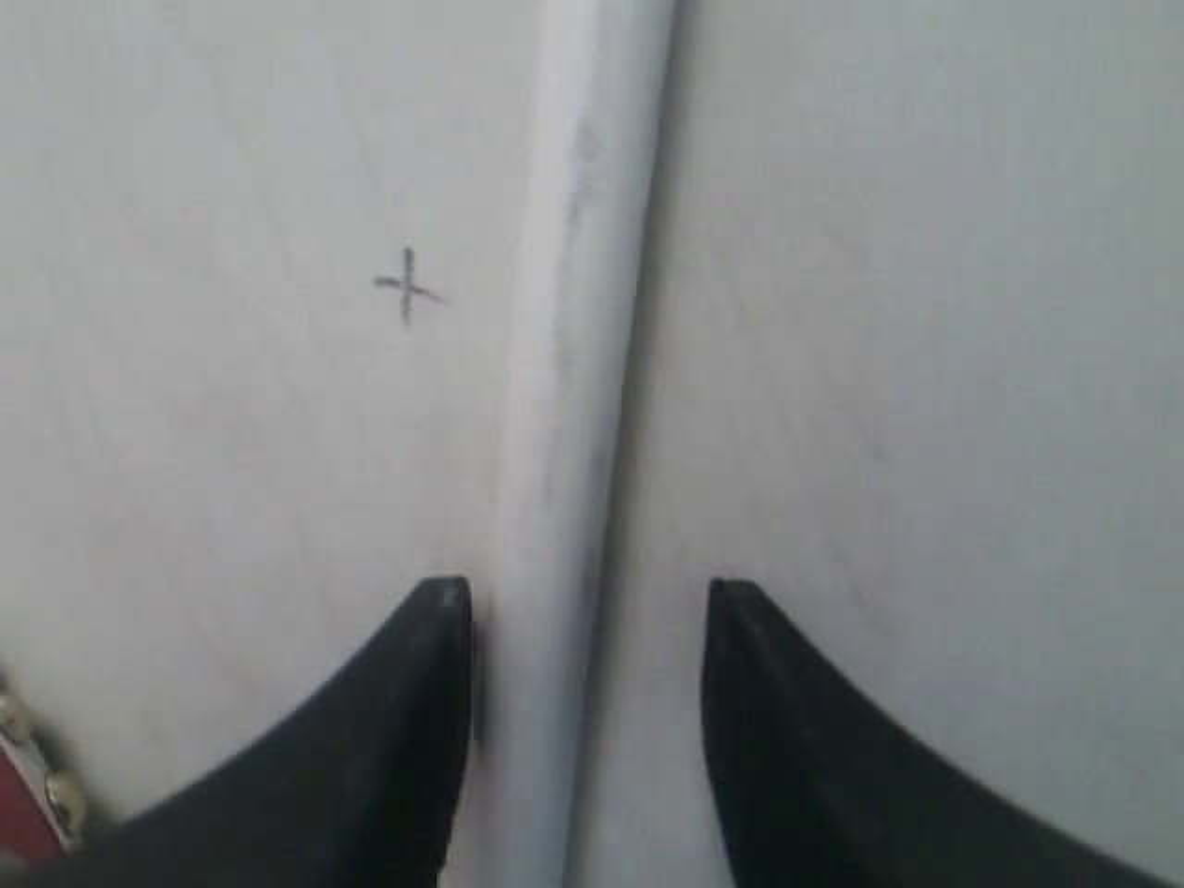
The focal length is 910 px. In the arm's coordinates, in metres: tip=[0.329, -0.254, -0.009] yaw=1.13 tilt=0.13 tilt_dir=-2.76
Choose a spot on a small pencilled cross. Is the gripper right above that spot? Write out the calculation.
Small pencilled cross: at (406, 287)
Where the gripper would land: (602, 638)
Gap right in the image ≈ -0.025 m
Gap up in the image ≈ 0.046 m
Image right, in the arm's axes = (cos(yaw), sin(yaw)) = (cos(1.13), sin(1.13)) = (0.427, 0.904)
Image up, in the arm's axes = (-sin(yaw), cos(yaw)) = (-0.904, 0.427)
Move = gap right × image right + gap up × image up = -0.025 × (0.427, 0.904) + 0.046 × (-0.904, 0.427) = (-0.052, -0.003) m
Target = tip + move = (0.329, -0.254) + (-0.052, -0.003) = (0.277, -0.257) m
Length of the move = √((-0.052)² + (-0.003)²) = 0.052 m
Lined up (within 0.02 m)? 0.052 ≥ 0.02, so no
